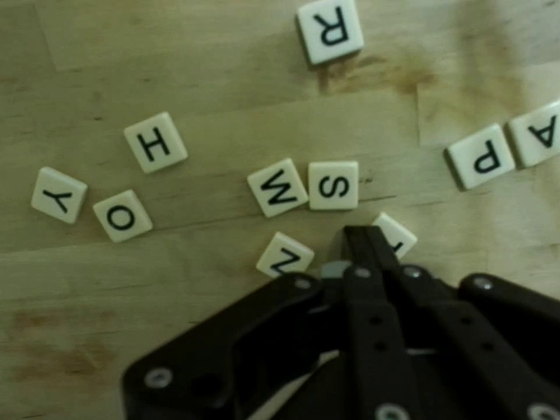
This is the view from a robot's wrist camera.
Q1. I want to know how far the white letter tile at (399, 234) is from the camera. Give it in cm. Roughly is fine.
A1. 17 cm

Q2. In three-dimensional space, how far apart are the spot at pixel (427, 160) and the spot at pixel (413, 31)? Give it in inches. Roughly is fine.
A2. 2 in

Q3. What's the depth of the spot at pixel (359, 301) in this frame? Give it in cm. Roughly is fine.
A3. 11 cm

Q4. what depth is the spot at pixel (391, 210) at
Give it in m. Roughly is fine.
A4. 0.17 m

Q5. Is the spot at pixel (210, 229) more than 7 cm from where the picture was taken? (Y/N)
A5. Y

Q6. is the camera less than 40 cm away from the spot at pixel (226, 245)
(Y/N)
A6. Y

